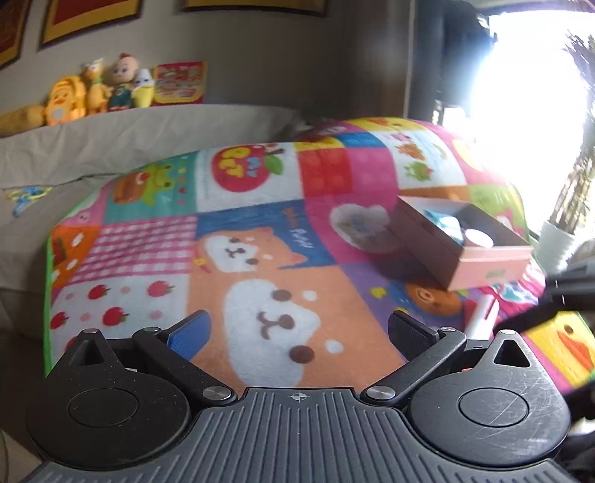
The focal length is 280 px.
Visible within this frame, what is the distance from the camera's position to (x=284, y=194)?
0.517 metres

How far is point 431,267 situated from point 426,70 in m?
1.039

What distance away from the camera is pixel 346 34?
1001mm

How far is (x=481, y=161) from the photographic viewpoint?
622 millimetres

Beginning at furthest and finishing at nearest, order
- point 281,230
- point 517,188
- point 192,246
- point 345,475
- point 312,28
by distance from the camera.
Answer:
point 312,28 → point 517,188 → point 281,230 → point 192,246 → point 345,475

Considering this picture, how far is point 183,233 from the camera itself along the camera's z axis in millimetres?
426

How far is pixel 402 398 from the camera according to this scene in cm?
6.0

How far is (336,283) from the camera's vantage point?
0.347 m

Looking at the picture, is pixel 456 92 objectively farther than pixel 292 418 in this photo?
Yes

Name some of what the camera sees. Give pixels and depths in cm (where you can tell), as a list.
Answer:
- white pen-like stick (482, 316)
- box (483, 260): 33.1 cm
- patchwork blanket (260, 237): 43.7 cm

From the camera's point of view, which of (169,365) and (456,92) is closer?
(169,365)

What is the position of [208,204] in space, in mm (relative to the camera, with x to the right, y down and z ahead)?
(-169, -75, 498)

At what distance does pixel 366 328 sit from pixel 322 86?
4.050 ft

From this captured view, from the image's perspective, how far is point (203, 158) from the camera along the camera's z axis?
0.525 meters

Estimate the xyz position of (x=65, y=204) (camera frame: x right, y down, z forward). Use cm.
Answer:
(-76.5, -12.9, 66.3)

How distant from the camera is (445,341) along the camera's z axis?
0.276 feet

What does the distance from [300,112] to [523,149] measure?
7.215 feet

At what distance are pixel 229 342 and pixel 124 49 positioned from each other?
4.824 ft
